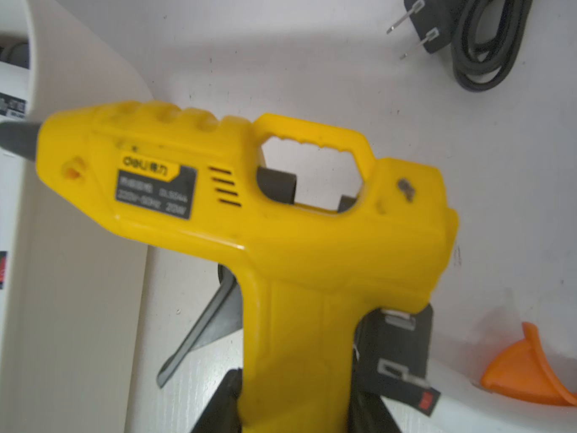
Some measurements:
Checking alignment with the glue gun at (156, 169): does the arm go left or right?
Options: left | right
left
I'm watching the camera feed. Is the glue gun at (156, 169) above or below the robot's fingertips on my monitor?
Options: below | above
above
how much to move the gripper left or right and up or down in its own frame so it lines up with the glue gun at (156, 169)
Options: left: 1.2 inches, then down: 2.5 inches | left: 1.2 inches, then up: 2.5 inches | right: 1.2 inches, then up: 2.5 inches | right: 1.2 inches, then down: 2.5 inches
left: 1.2 inches, then up: 2.5 inches
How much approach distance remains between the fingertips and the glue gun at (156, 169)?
0.2 inches
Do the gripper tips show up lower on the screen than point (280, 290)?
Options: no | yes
yes
